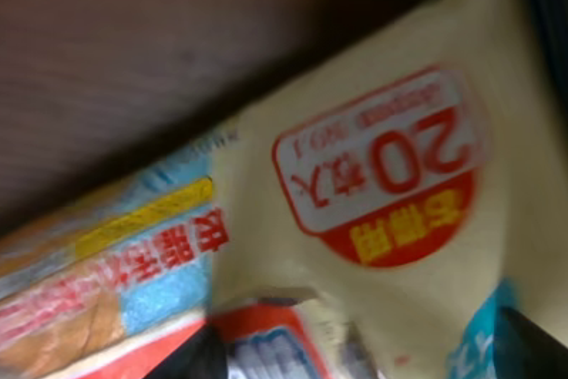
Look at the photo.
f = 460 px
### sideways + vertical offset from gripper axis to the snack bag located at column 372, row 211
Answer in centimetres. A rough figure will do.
It's 1cm to the right and 3cm up in the gripper's frame.

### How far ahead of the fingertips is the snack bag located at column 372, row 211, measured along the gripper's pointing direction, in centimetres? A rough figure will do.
Around 1cm to go.

